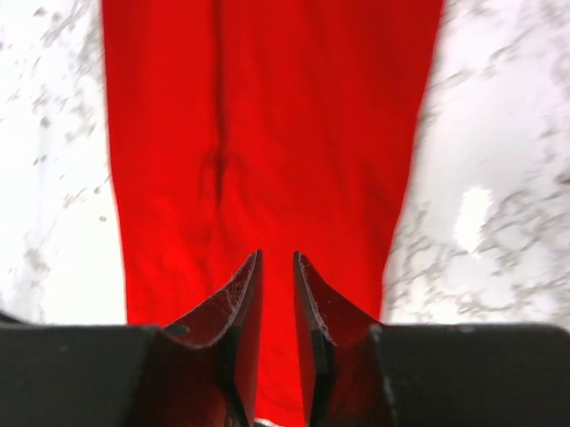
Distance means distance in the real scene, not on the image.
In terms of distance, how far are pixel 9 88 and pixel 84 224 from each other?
0.486 feet

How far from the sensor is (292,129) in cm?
22.7

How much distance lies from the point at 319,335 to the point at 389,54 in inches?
7.18

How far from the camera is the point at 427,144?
20.9 cm

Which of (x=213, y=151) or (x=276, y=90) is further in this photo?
(x=213, y=151)

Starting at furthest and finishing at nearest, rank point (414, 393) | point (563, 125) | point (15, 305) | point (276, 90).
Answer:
point (15, 305) → point (276, 90) → point (563, 125) → point (414, 393)

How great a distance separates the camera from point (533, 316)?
0.205 meters

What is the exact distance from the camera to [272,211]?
0.245m

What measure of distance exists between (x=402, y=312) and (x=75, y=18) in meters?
0.339

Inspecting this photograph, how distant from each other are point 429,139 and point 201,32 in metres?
0.163

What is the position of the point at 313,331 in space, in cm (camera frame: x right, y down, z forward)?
(0.6, 2.4, 7.2)

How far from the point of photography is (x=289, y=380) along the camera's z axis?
26.4cm

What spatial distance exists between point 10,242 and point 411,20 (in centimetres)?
42.2

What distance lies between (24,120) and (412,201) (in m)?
0.351

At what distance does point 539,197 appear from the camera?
0.193 meters

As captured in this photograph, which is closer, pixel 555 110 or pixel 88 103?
pixel 555 110

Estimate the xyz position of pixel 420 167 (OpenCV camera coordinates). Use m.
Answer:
(0.081, -0.028, 0.212)

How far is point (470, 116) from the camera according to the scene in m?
0.198

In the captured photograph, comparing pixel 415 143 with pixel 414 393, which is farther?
pixel 415 143

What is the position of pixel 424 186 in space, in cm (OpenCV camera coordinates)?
(8.4, -1.6, 21.3)

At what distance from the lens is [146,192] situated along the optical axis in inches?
10.97

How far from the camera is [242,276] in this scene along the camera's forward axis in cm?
11.4

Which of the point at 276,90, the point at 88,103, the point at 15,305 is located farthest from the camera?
the point at 15,305
